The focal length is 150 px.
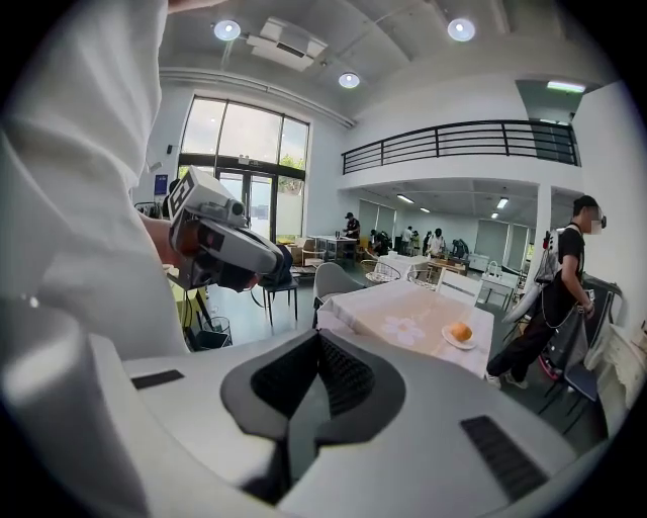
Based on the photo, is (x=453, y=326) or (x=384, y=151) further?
(x=384, y=151)

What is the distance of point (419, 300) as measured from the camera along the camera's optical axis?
2.528ft

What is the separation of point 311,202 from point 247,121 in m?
3.113

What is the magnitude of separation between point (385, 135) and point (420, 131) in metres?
1.068

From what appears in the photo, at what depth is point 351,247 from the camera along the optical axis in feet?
14.713

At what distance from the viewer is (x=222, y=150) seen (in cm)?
312.0

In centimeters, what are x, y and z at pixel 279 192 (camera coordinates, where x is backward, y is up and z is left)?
(-436.4, 192.8, 132.0)

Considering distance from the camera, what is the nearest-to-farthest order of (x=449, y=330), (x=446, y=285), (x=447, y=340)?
(x=447, y=340), (x=449, y=330), (x=446, y=285)

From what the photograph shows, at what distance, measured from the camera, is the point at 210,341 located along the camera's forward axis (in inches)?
40.79

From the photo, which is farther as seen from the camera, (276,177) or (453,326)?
(276,177)

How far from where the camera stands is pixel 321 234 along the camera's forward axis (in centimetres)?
522.5

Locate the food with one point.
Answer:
(460, 331)

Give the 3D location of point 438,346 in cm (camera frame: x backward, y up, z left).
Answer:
(-42.3, -32.3, -41.2)

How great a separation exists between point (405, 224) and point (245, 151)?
720.4 cm

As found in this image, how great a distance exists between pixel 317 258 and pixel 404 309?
3545 millimetres

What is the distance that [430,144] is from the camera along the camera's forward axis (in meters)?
2.694

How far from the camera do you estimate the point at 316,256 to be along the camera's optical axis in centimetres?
418.3

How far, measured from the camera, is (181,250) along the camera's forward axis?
0.152 metres
